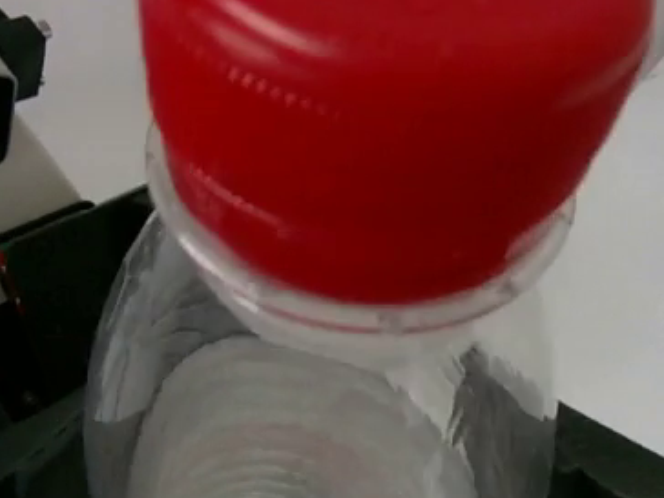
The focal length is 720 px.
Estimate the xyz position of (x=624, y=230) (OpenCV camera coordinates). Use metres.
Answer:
(0.261, -0.016, 0.639)

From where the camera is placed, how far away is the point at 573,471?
81mm

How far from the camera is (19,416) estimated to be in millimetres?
197

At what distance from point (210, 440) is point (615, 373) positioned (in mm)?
538

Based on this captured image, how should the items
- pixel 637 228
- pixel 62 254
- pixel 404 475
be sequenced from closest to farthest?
pixel 404 475, pixel 62 254, pixel 637 228

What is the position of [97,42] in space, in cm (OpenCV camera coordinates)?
(-20.8, -18.3, 64.6)

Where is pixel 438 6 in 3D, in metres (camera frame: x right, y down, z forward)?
(0.009, -0.020, 0.061)

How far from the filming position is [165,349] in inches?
3.39

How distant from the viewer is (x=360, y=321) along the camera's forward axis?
0.078 meters

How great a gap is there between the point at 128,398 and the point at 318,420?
2.6 cm

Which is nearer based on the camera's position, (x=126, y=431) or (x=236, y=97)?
(x=236, y=97)

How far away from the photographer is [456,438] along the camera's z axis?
8.7cm

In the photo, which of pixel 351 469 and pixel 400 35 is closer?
pixel 400 35

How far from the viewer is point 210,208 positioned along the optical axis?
0.072 metres

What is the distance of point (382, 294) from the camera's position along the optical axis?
0.074 m

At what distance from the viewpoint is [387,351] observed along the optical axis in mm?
81

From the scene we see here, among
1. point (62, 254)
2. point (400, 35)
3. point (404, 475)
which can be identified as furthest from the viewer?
point (62, 254)

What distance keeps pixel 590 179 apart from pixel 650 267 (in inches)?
5.82

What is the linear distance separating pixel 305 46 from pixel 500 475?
0.186ft

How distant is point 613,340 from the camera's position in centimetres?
58.2

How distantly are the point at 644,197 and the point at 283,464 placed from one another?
2.078 feet

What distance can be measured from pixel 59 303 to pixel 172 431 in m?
0.120

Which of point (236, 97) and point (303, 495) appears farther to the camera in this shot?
point (303, 495)
